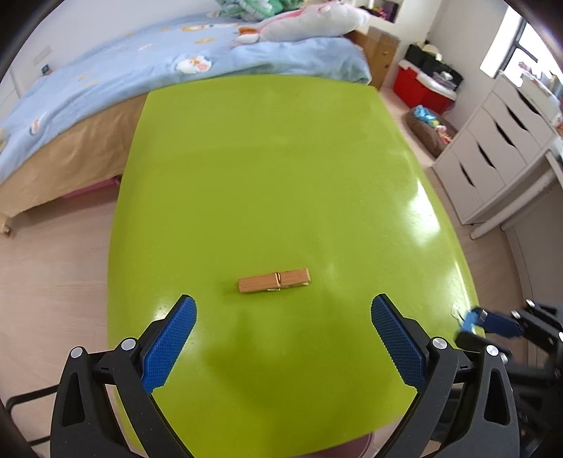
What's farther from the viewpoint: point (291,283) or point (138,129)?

point (138,129)

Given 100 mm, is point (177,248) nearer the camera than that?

no

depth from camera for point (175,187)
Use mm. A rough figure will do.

approx. 217 mm

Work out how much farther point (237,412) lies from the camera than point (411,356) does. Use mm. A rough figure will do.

approx. 72 mm

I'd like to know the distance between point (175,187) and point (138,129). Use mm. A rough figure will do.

approx. 174 mm

